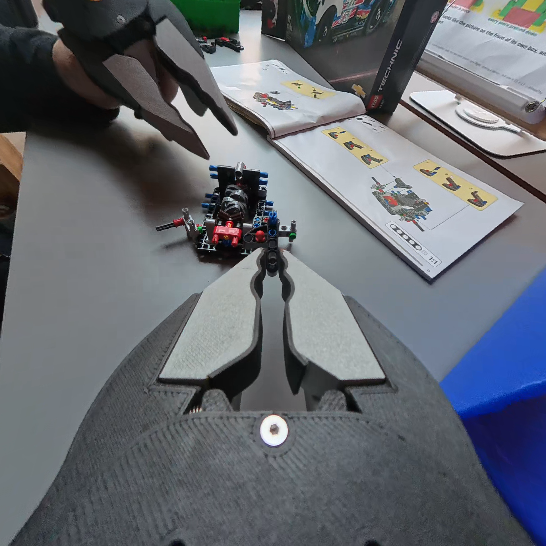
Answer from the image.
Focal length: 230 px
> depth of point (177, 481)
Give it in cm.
I'd estimate 4.2 centimeters.
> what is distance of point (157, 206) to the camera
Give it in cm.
Somewhere near 23.3 centimeters.
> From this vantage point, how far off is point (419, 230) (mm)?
The depth is 245 millimeters.
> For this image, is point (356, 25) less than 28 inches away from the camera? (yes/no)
yes
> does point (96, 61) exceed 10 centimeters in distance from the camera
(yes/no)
yes
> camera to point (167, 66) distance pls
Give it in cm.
I'd say 21.0 centimeters.
